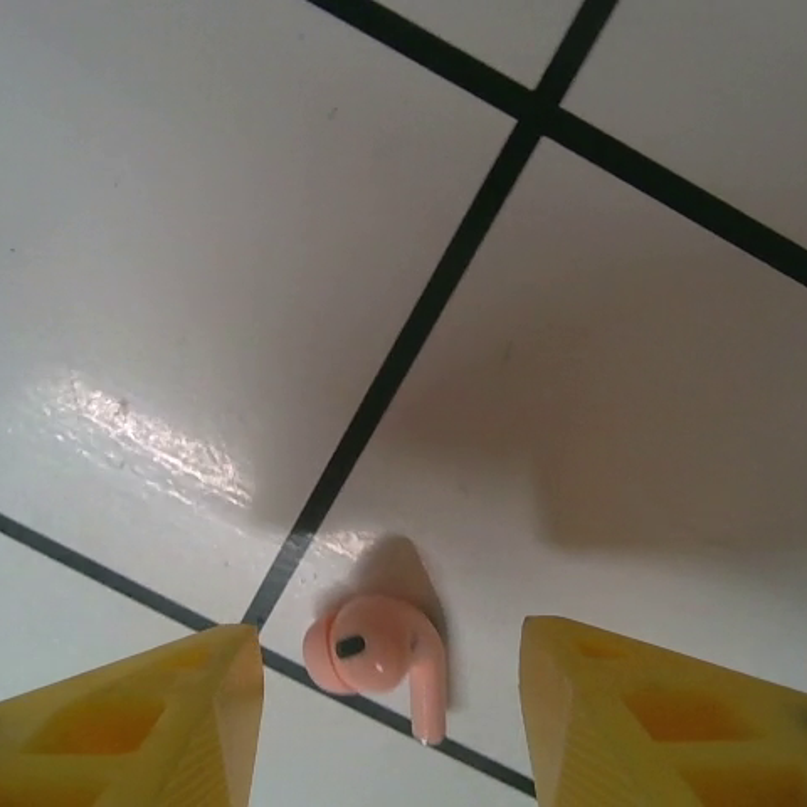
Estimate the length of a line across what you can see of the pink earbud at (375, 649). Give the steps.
Actual size ≈ 2.5 cm
Opposite edges: (320, 619), (447, 689)
Size in the image = √((447 − 320)² + (689 − 619)²) = 145 px
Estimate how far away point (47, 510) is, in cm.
11.6
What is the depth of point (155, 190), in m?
0.096
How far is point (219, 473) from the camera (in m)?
0.110
